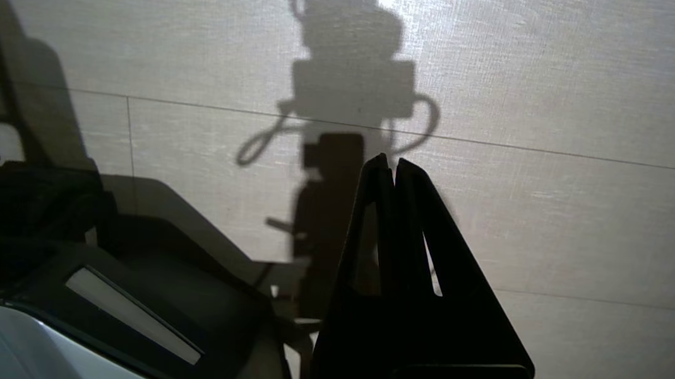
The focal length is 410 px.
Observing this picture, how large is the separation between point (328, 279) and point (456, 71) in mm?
298

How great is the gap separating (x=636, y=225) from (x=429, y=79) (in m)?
0.319

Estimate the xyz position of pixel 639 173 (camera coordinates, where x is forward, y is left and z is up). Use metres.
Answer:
(0.451, -0.353, 0.018)

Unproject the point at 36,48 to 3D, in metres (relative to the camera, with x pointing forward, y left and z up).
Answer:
(0.440, 0.315, 0.148)

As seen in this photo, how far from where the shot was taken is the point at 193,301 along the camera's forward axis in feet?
1.356

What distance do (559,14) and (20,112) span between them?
23.12 inches

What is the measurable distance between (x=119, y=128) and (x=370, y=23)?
0.302m

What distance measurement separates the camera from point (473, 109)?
43.5 cm

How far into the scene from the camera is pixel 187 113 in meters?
0.458

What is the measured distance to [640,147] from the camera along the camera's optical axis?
0.439m

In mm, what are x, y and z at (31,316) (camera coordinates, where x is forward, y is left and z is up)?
(263, 190, -79)

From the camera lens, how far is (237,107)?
45.2 cm

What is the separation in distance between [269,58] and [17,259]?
27.6cm

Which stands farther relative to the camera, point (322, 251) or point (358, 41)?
point (322, 251)

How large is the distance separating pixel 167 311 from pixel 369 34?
32.0 cm

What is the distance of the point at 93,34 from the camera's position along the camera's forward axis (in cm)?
43.1

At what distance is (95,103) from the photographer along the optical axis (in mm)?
460

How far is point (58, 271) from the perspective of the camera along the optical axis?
29.5cm

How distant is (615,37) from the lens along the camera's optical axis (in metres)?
0.397
